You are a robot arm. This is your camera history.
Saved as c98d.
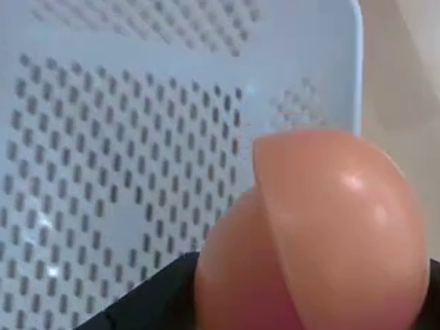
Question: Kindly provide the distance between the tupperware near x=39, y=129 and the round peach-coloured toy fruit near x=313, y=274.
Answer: Straight line: 169 millimetres.

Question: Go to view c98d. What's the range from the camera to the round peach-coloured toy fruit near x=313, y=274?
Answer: Depth: 74 millimetres.

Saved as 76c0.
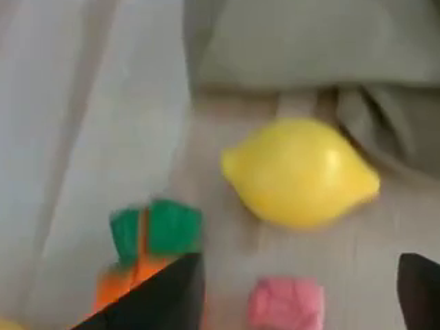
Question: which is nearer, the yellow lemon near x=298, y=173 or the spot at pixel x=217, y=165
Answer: The yellow lemon near x=298, y=173 is nearer.

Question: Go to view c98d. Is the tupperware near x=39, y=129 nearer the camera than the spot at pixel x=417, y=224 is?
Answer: No.

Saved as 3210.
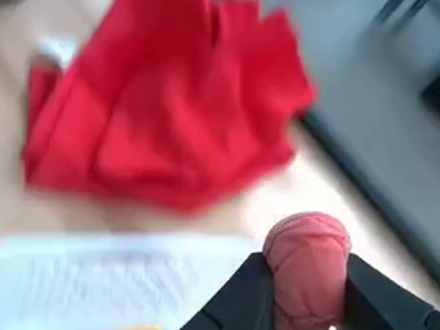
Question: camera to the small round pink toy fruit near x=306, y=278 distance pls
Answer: Estimated at 91 millimetres.

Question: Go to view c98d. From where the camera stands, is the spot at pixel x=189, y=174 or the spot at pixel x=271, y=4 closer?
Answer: The spot at pixel x=271, y=4 is closest.

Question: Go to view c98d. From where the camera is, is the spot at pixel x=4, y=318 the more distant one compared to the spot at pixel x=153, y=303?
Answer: Yes.

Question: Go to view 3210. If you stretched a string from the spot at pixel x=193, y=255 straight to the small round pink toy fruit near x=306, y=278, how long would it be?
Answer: ~154 millimetres

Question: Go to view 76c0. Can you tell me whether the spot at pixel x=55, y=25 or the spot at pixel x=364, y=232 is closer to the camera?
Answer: The spot at pixel x=364, y=232 is closer.

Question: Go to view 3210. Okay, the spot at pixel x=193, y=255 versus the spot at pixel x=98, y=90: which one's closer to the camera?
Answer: The spot at pixel x=193, y=255 is nearer the lens.

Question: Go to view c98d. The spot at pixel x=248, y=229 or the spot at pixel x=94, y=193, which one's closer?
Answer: The spot at pixel x=248, y=229 is in front.

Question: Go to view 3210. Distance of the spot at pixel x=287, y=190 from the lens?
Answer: I'd estimate 412 millimetres.

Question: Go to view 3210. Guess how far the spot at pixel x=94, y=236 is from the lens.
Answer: Maybe 313 millimetres.

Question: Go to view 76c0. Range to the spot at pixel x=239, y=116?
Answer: Roughly 212 millimetres from the viewpoint.

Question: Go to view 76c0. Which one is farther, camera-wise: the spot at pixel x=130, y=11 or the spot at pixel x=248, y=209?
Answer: The farther one is the spot at pixel x=130, y=11.

